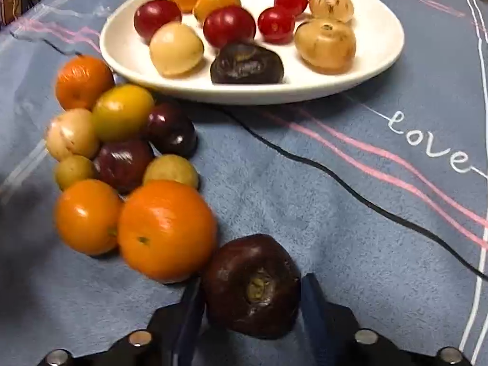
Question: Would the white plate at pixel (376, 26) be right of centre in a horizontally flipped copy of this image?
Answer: no

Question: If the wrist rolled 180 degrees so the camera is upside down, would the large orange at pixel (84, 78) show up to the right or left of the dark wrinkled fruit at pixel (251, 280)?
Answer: right

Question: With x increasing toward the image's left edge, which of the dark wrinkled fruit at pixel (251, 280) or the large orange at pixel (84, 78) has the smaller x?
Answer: the dark wrinkled fruit

